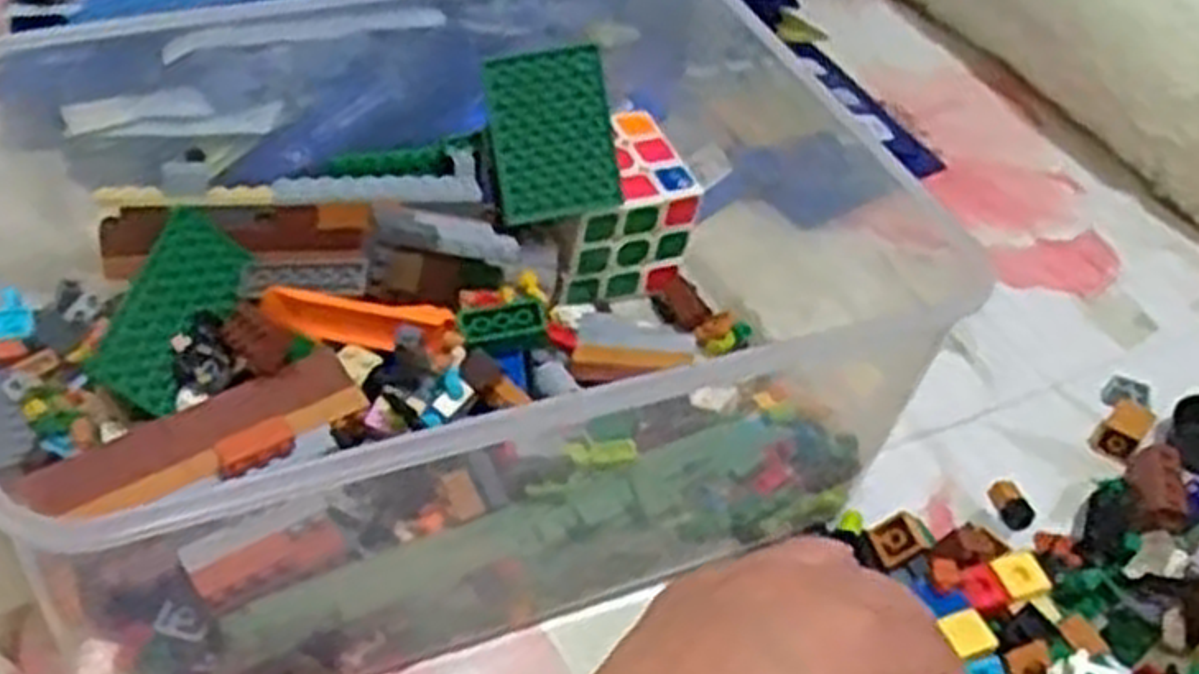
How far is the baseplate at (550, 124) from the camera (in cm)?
51.1
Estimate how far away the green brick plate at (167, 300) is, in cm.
47.1
